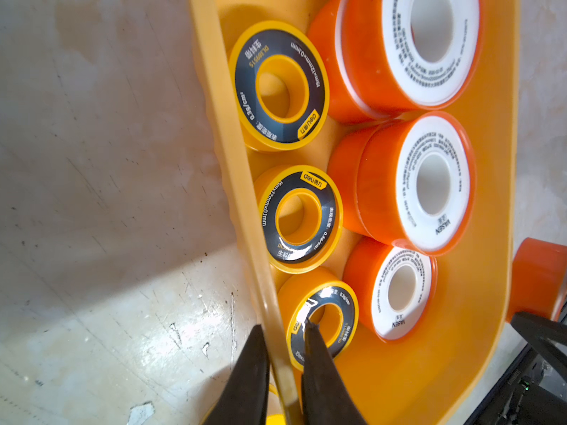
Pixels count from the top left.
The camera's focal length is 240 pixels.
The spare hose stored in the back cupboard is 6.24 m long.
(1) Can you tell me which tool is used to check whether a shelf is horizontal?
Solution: A spirit level
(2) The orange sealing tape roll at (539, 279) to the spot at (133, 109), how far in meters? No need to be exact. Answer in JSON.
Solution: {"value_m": 0.28}
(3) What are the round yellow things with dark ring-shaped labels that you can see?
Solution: Rolls of tape
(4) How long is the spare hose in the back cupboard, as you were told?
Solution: 6.24 m
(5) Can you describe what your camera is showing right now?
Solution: A yellow-orange bin holding orange rolls with white faces and yellow rolls with dark labels sits on a worn, pale surface, with black gripper fingers at the edge of the view.
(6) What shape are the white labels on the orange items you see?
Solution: Ring-shaped, round with a hole
